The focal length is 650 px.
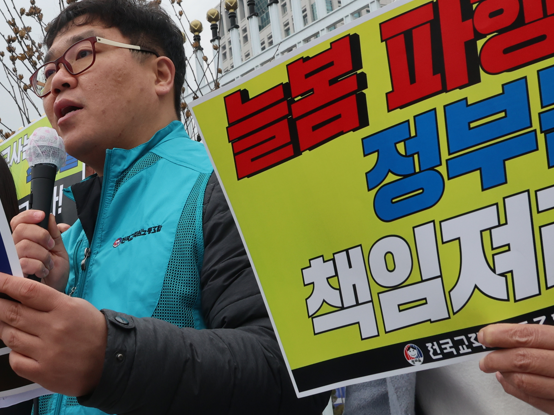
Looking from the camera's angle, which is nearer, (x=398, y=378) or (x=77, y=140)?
(x=398, y=378)

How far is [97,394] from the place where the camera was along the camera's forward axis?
96 cm

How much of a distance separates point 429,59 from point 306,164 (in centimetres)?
21

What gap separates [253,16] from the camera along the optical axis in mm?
4325

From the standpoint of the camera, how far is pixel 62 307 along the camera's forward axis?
94 cm

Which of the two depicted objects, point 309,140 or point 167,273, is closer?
point 309,140

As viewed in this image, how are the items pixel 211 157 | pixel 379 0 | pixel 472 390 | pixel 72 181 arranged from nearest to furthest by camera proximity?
1. pixel 211 157
2. pixel 472 390
3. pixel 72 181
4. pixel 379 0

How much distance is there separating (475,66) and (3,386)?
0.84 meters

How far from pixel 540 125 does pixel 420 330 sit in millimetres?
286

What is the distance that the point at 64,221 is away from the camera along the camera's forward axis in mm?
2843

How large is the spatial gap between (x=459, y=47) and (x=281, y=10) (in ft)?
14.3

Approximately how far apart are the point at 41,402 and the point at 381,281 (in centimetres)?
81

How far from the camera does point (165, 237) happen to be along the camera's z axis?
1.31 m

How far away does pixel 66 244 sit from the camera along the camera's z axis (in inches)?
66.2

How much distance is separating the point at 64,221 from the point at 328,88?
7.27 feet

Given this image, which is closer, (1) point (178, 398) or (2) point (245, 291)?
(1) point (178, 398)

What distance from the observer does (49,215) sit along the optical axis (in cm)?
137

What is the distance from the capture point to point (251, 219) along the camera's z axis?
937mm

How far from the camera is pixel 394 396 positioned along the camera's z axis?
118cm

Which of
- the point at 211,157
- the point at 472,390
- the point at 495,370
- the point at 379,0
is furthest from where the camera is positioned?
the point at 379,0

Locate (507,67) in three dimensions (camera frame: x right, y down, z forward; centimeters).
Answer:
(28, -17, 80)

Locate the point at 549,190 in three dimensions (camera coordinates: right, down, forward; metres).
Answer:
(0.32, -0.02, 0.79)

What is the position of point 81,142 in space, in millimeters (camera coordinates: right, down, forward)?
(-496, -164, 1618)
